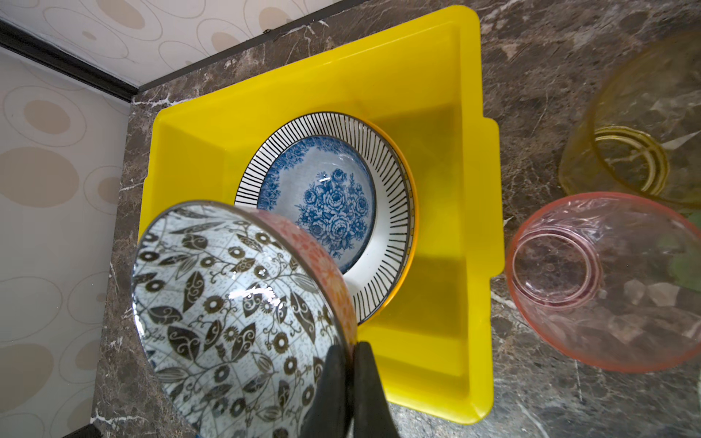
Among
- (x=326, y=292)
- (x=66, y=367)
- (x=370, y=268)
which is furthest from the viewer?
(x=66, y=367)

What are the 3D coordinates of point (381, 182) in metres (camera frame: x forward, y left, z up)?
(0.230, -0.029, 0.029)

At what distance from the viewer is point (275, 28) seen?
40.3 centimetres

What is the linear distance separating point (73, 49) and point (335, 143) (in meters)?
0.639

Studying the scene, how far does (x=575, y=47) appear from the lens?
21.6 cm

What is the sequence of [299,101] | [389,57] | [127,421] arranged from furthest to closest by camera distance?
[127,421], [299,101], [389,57]

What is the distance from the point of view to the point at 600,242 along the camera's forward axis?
7.58 inches

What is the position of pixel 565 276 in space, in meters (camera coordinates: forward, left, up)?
(0.203, -0.178, -0.047)

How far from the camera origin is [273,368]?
0.145 m

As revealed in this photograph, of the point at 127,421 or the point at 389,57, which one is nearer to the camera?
the point at 389,57

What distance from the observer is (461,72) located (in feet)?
0.521

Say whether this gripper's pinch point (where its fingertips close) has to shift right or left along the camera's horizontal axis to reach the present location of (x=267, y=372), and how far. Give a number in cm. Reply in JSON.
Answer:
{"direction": "left", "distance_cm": 4.7}

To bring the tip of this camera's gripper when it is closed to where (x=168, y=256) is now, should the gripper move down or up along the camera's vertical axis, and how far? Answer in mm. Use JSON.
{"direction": "up", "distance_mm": 32}

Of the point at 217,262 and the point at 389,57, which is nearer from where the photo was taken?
the point at 217,262

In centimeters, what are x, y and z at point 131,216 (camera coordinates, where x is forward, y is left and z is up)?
(49.4, 44.1, -0.1)

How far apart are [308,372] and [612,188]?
0.191 meters

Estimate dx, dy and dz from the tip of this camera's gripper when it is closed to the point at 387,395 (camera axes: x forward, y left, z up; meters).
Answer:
(0.061, -0.025, -0.056)

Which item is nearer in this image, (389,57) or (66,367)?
(389,57)

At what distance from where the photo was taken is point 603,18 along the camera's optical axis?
0.210 meters

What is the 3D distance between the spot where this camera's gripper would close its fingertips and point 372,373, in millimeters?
21

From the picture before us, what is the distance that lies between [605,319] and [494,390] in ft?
0.331

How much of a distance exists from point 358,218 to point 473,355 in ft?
0.435

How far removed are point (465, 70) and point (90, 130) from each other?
29.19 inches

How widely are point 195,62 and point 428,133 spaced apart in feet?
1.613

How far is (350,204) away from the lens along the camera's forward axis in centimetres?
23.9

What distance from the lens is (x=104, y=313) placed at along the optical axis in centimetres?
54.8

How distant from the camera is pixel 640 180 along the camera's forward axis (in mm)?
189
